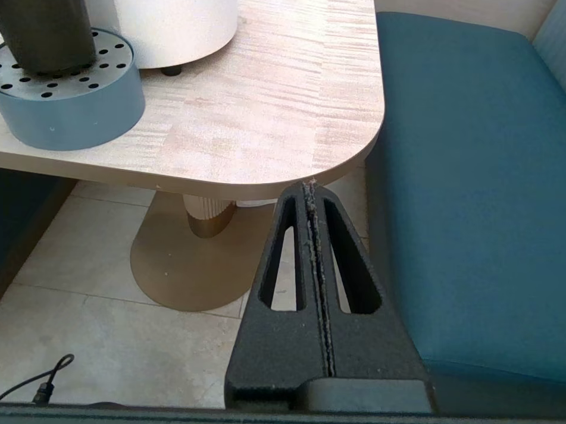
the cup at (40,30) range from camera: 27 centimeters.
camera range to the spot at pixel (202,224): 111 centimeters.
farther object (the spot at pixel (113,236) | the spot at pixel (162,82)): The spot at pixel (113,236).
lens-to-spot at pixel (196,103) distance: 37 centimeters.
